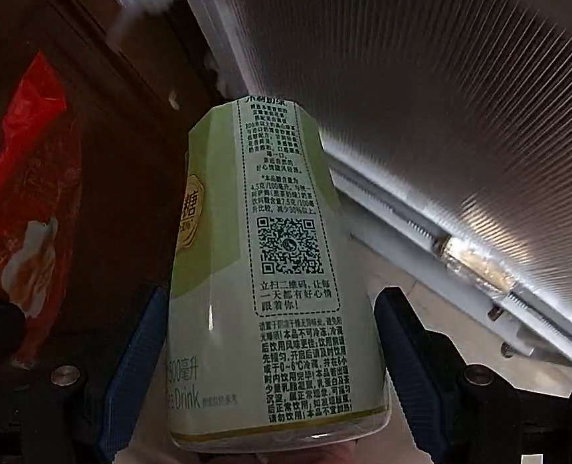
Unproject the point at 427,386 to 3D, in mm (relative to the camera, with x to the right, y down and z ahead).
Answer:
(30, 33, 77)

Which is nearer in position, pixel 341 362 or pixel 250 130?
pixel 341 362

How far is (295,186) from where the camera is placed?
0.116 meters

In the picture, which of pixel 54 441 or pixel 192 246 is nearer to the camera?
pixel 54 441

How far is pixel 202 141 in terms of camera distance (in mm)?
129

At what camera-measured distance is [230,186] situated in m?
0.114

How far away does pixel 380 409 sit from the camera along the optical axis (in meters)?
0.091

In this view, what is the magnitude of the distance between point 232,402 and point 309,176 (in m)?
0.069

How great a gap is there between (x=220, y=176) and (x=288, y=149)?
0.076 ft

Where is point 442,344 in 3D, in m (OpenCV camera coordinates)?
(0.036, 0.027, 0.086)

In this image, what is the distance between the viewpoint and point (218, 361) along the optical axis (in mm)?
90

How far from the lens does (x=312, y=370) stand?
0.288 ft

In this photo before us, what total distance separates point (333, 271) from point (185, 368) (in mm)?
45

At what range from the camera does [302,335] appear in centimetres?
9.1

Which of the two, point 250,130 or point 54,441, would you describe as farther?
point 250,130

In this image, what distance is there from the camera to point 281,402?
84 millimetres

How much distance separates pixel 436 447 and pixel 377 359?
32 millimetres

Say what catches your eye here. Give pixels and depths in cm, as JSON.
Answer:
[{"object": "green drink bottle", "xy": [279, 271], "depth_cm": 10.0}]
